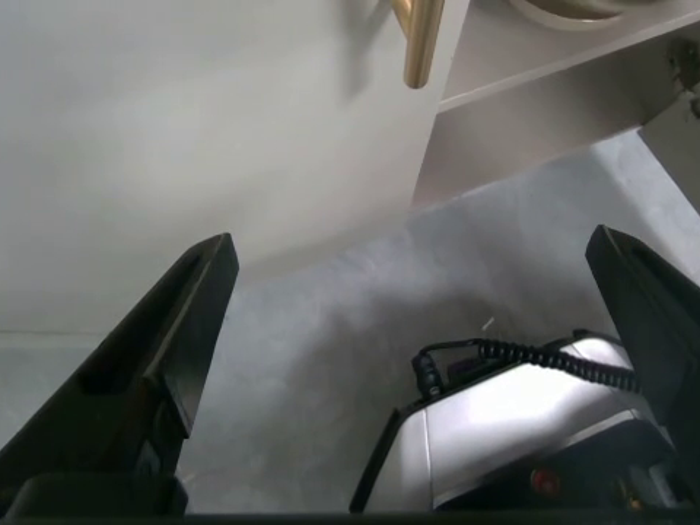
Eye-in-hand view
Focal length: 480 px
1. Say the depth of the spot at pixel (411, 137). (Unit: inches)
Looks like 14.6 in.
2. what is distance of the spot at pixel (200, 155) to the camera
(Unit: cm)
The depth is 27.9 cm.
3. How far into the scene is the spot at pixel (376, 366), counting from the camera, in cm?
Somewhere near 71.9 cm.
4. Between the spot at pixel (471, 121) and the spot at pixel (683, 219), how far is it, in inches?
Just about 16.3 in.
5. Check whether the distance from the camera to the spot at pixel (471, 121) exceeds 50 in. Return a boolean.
false
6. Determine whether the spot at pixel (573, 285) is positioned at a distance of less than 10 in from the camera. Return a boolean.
false
